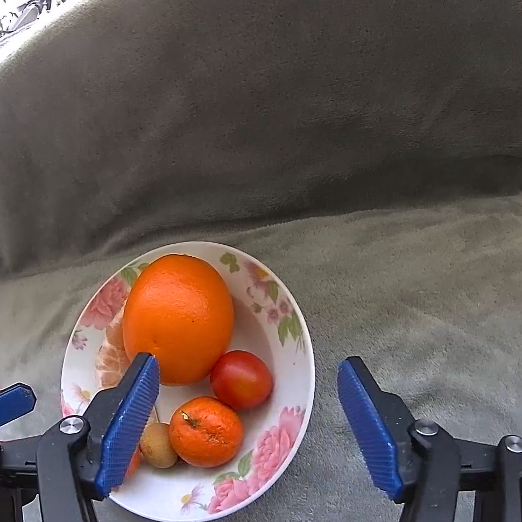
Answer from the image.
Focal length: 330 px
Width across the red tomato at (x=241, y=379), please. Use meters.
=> The red tomato at (x=241, y=379): about 0.034 m.
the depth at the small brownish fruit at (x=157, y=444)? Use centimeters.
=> Roughly 17.0 cm.
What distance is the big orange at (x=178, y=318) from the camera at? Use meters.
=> About 0.164 m from the camera.
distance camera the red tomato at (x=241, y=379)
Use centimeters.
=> About 16.8 cm.
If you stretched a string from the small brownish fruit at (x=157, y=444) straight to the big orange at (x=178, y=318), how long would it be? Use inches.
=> approx 3.1 in
